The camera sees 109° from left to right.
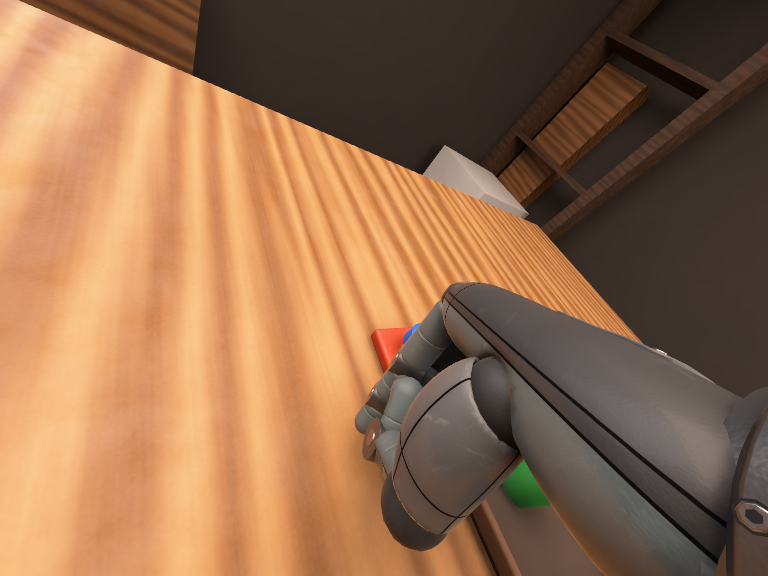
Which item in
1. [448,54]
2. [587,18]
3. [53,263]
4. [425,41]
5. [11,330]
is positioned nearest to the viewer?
[11,330]

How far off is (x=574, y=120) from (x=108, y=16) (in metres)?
2.44

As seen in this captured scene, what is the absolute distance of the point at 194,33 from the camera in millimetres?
902

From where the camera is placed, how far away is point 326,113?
150.2 centimetres

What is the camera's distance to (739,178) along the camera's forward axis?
4.890 ft

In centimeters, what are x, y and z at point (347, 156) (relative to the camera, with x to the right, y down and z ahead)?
(-6.7, -24.2, 50.6)

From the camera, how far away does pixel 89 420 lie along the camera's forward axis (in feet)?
0.45

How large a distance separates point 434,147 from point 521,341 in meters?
2.17

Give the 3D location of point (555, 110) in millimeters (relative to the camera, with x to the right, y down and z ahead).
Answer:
(1241, -1284, 1991)

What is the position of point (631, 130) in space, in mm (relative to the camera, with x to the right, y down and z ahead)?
(1642, -1045, 1825)

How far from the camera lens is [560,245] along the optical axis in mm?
2126

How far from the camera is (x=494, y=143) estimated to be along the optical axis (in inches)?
85.22

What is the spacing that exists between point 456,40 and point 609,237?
158.2cm

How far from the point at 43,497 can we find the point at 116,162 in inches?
9.45

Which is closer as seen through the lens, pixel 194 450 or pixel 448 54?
pixel 194 450

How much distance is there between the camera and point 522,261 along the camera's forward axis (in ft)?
2.38

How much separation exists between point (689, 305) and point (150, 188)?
2438mm

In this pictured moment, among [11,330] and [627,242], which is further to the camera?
[627,242]

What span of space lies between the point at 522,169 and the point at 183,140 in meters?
2.43

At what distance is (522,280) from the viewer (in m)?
0.63

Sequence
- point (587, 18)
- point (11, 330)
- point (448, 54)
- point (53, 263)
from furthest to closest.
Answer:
point (587, 18), point (448, 54), point (53, 263), point (11, 330)

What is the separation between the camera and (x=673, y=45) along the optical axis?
1686mm

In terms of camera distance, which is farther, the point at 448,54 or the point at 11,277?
the point at 448,54
